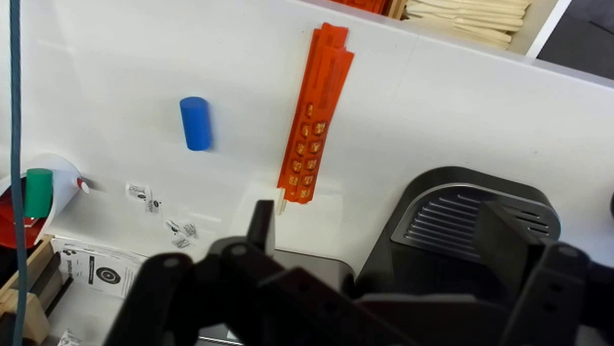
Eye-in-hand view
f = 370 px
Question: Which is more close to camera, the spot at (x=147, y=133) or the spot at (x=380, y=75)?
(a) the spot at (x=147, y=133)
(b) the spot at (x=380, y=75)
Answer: b

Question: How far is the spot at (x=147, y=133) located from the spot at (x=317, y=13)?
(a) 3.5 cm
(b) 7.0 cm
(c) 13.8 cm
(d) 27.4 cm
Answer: d

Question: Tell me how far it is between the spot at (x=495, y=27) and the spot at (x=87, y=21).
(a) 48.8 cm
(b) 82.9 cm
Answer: a

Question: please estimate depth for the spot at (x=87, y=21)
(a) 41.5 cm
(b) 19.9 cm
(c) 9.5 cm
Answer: a

